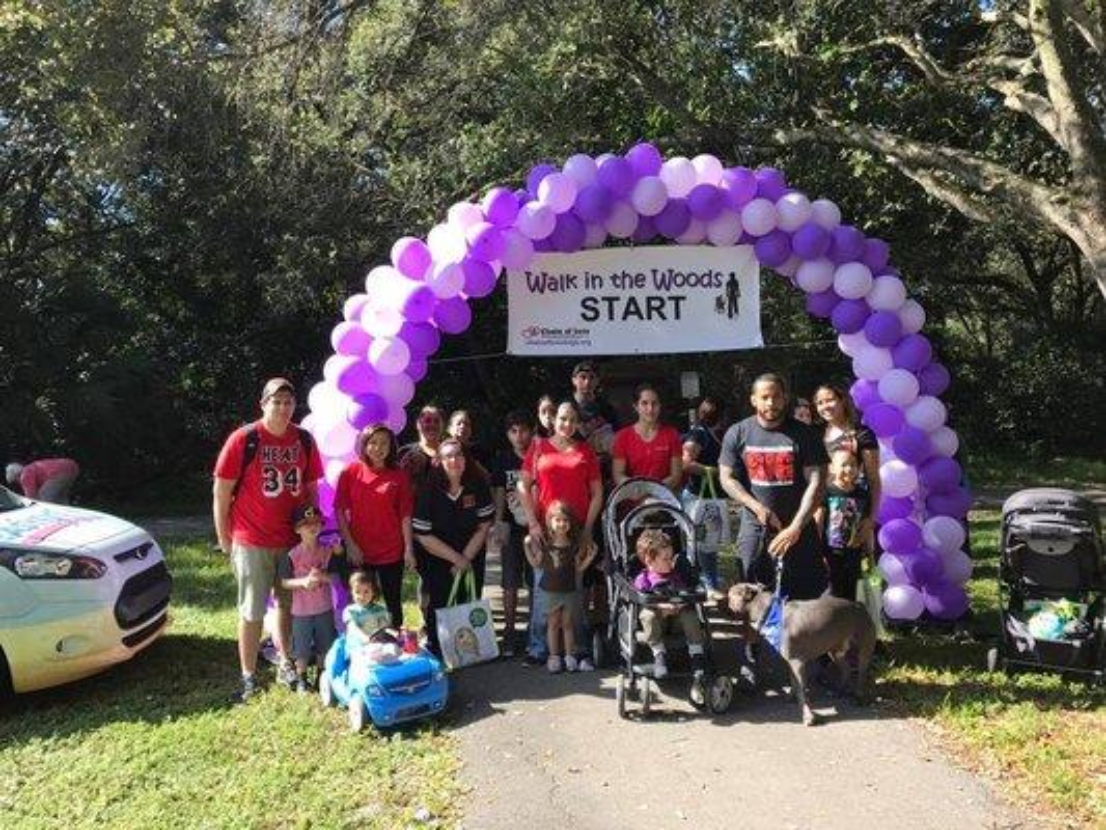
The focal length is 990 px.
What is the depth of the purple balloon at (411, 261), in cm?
696.7
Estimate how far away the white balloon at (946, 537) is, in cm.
685.9
